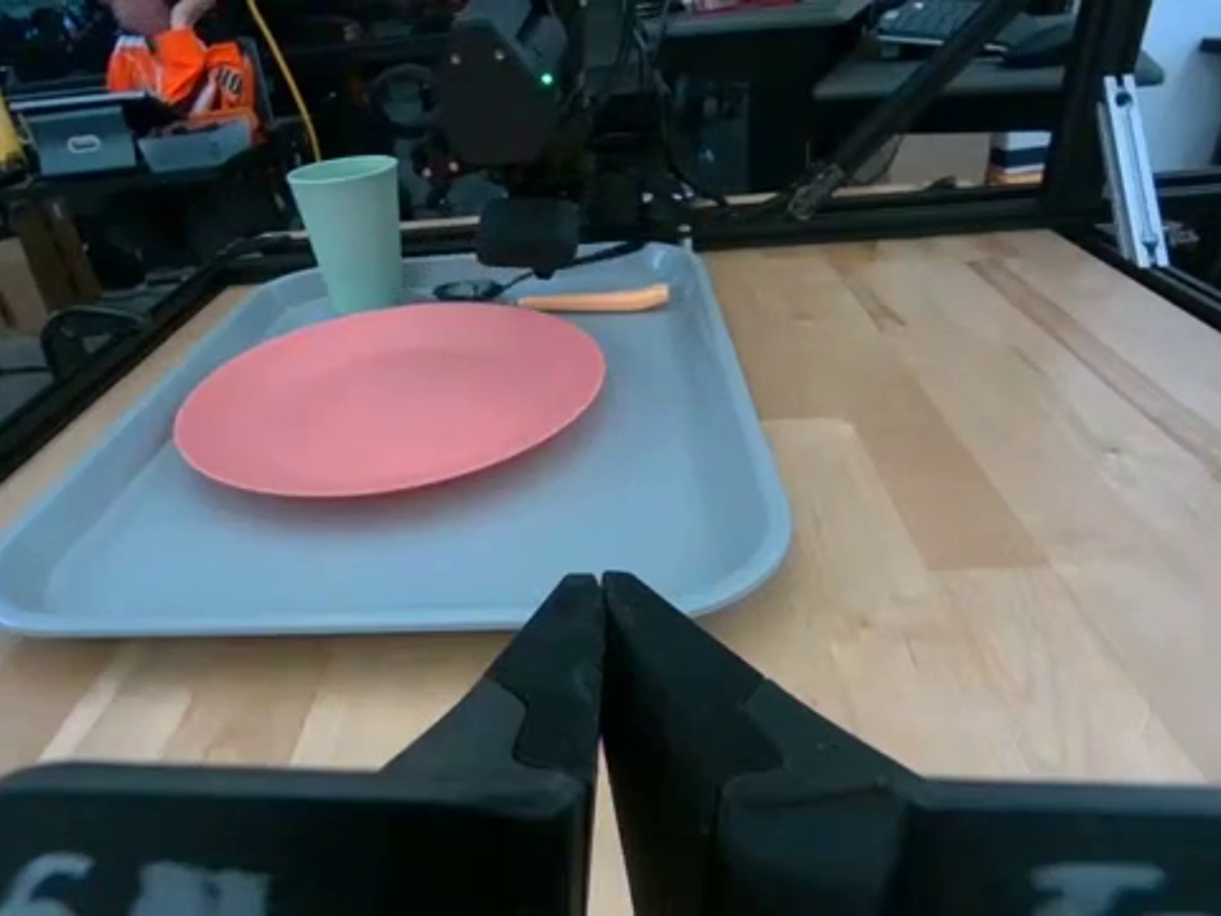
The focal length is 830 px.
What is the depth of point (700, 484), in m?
0.392
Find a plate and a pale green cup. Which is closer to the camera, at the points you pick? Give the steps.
Plate: pixel (385, 403), depth: about 49.7 cm
Pale green cup: pixel (344, 189), depth: about 58.8 cm
Compare the depths: 49.7 < 58.8
Closer to the camera: plate
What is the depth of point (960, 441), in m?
0.410
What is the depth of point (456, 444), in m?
0.440
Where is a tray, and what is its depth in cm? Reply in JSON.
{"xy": [146, 550], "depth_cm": 39.3}
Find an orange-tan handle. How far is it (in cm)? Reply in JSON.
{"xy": [632, 301], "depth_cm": 58.6}
